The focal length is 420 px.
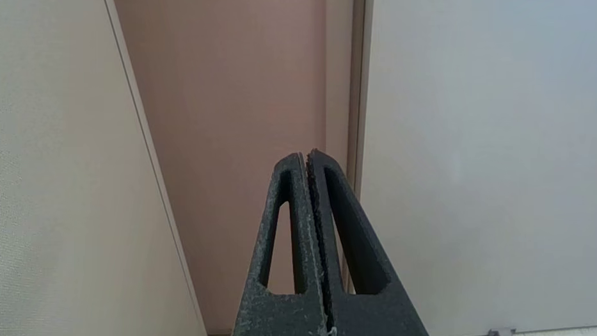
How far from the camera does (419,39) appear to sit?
1.721 feet

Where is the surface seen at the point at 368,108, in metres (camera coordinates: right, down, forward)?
(0.092, -0.079, 0.577)

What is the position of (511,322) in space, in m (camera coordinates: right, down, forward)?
(0.418, 0.307, 0.846)

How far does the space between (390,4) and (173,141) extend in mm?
360

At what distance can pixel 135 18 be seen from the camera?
533 mm

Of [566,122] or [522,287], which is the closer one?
[566,122]

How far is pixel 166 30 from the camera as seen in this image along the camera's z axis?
21.39 inches

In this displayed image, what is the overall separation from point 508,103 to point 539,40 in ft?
0.274

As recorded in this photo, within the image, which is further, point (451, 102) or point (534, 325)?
point (534, 325)

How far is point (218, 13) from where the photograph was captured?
53.5cm

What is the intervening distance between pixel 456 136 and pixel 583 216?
0.277m

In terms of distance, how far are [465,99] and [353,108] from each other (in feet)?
0.474

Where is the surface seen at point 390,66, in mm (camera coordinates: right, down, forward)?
(113, -127, 543)

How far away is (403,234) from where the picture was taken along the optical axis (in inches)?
27.72

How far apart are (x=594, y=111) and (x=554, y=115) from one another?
0.050m

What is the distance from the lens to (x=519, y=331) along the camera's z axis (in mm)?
862

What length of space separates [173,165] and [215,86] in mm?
155

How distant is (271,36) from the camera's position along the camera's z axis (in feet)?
1.819

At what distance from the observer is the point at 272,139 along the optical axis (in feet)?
2.096

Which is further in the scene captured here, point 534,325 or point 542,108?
point 534,325

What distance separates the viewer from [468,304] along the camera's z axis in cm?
81.2
